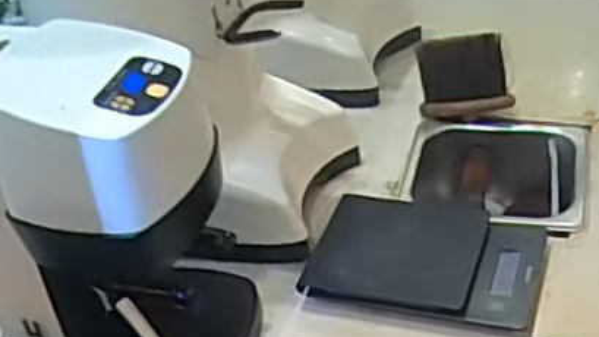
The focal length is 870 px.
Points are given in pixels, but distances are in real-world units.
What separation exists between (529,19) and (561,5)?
0.040m

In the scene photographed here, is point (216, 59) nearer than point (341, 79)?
Yes

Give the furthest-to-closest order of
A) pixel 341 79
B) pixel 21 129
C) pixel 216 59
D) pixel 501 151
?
pixel 341 79 → pixel 501 151 → pixel 216 59 → pixel 21 129

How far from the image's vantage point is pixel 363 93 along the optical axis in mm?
916

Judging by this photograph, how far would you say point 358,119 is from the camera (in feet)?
2.846

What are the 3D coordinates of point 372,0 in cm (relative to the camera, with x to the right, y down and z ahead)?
(8.5, -19.4, 100.5)

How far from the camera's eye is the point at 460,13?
1026mm

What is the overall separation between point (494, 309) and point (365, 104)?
32.4 centimetres

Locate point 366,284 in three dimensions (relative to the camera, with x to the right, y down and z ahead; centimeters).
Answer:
(5.3, 9.2, 68.6)

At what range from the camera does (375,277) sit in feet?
2.267

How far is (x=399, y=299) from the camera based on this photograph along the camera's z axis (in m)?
0.673

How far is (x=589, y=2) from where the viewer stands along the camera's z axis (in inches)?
40.16

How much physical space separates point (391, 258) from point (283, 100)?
0.196 metres

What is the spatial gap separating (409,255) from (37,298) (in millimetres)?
289

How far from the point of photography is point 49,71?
1.821 feet

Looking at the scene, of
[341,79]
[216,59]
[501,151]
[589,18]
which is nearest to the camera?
[216,59]

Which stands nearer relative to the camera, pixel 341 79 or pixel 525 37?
pixel 341 79

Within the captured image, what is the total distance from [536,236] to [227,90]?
0.286 metres

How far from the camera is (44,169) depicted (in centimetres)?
53.8

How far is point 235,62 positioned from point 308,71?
0.705 feet

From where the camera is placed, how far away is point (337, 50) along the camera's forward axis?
2.942 feet

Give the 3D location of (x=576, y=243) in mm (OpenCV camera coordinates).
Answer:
(233, 63, 723)

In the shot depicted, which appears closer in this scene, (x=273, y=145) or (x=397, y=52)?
(x=273, y=145)
